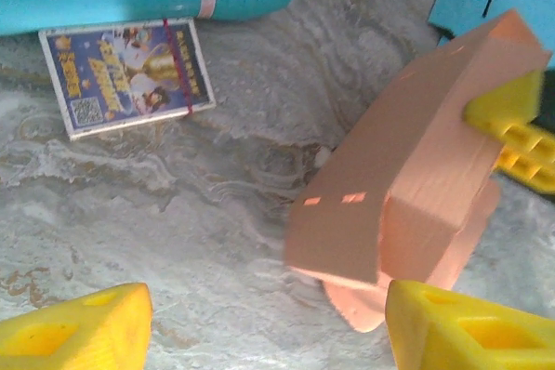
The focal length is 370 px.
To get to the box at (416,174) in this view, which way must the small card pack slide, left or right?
Right
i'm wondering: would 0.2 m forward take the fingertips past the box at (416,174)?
Yes
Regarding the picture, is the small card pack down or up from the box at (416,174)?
Up
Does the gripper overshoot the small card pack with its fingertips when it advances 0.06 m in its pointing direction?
No
